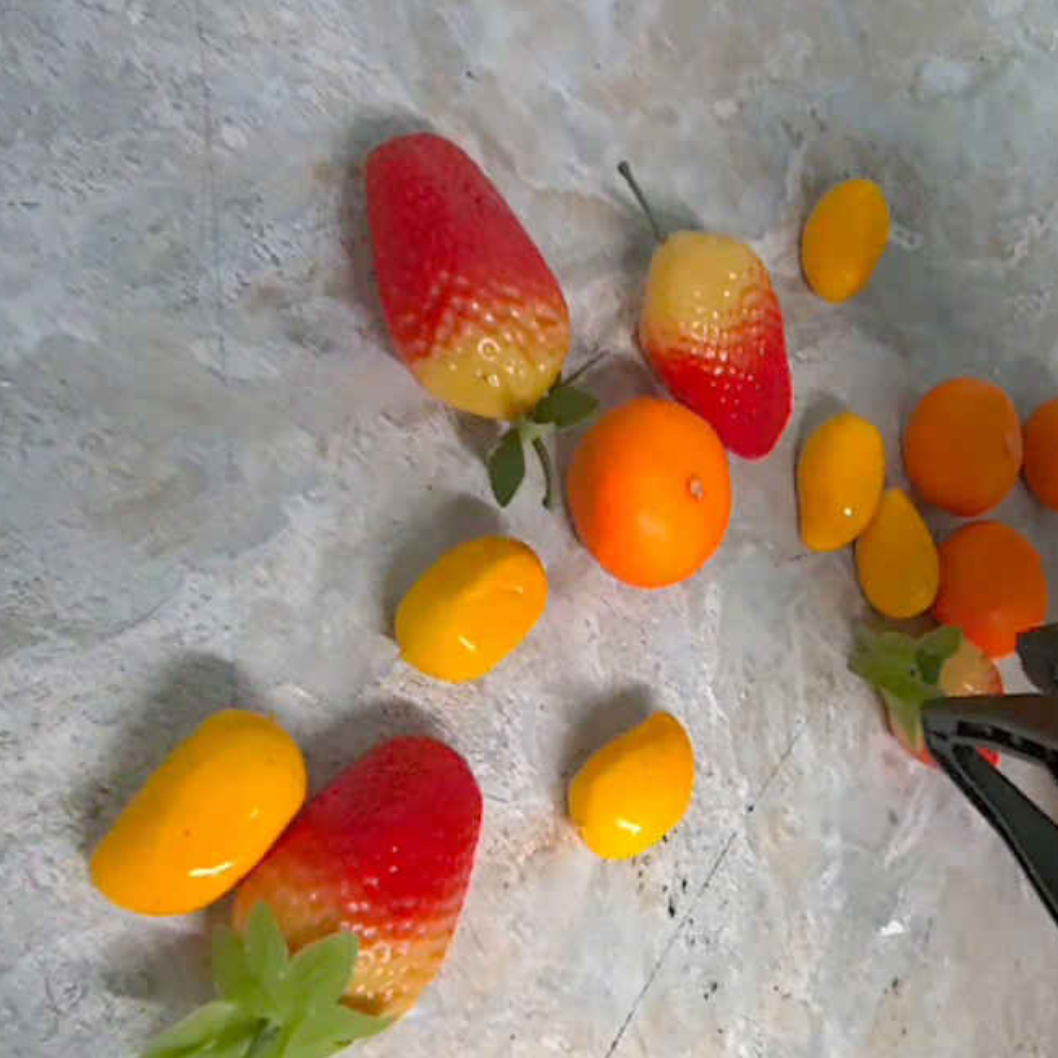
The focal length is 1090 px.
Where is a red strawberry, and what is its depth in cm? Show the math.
Pixel: (471, 300)
Edge pixels: (400, 353), (541, 255)
Apparent size = √((541 − 400)² + (353 − 255)²) = 172 px
Physical size ≈ 3.7 cm
Distance from the camera = focal length × physical size / apparent size = 1090 × 3.7 / 172 = 23.4 cm
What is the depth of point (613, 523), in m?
0.258
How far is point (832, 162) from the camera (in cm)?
35.7
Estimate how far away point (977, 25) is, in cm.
42.6
